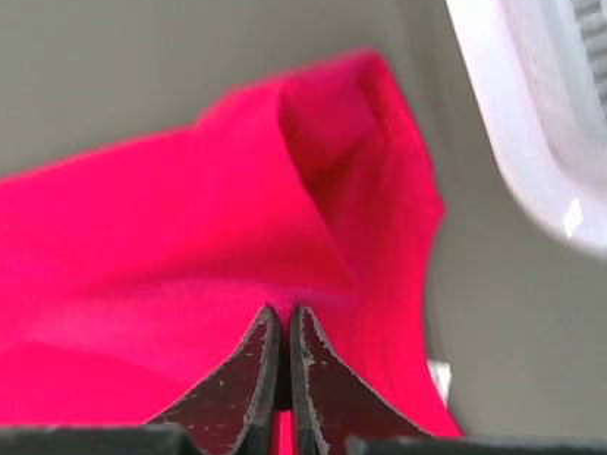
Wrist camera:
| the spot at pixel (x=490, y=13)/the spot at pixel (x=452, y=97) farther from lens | spot at pixel (x=452, y=97) |
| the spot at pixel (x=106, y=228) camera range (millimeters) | 302 |
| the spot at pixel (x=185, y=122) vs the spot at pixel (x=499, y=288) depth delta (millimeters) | 51 |
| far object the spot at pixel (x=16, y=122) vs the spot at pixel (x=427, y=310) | spot at pixel (x=16, y=122) |
